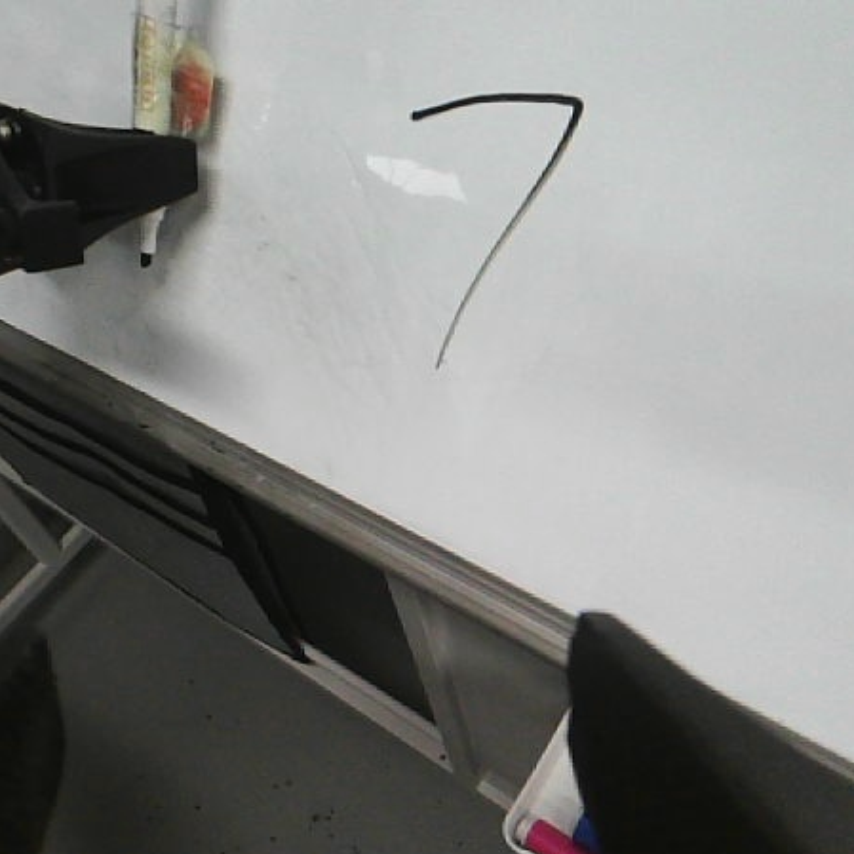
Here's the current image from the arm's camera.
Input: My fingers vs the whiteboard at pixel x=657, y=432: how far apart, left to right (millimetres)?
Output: Approximately 112 millimetres right.
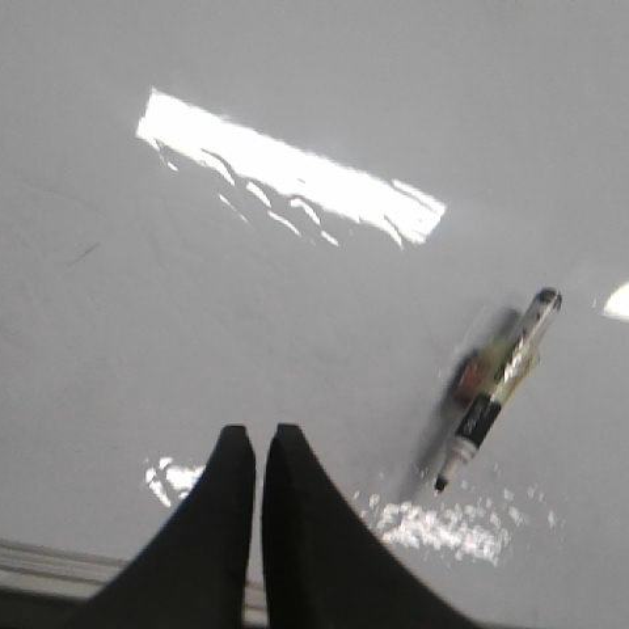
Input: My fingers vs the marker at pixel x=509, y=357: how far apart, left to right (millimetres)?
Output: Approximately 133 millimetres right.
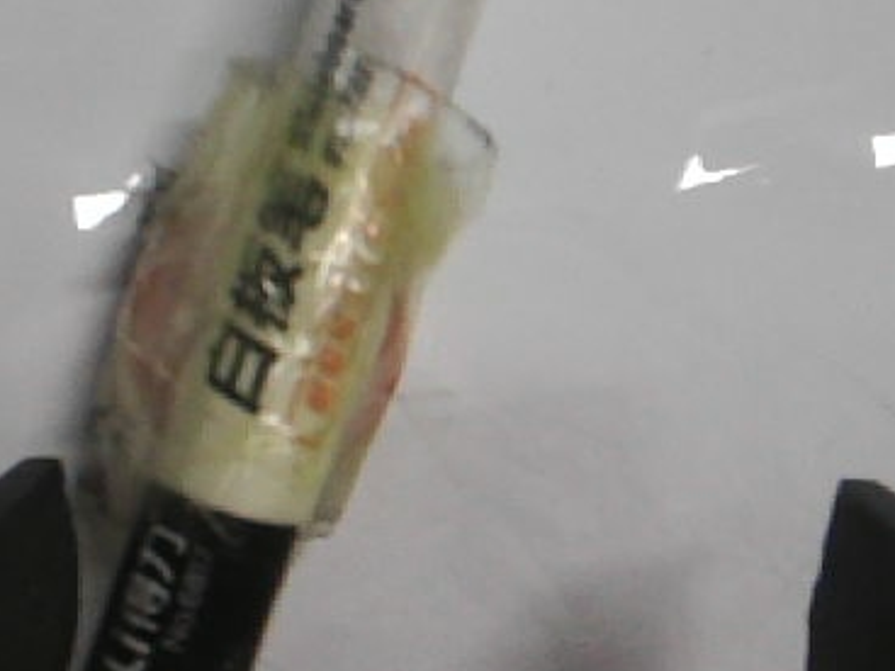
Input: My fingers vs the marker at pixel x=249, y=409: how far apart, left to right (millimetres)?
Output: Approximately 17 millimetres left.
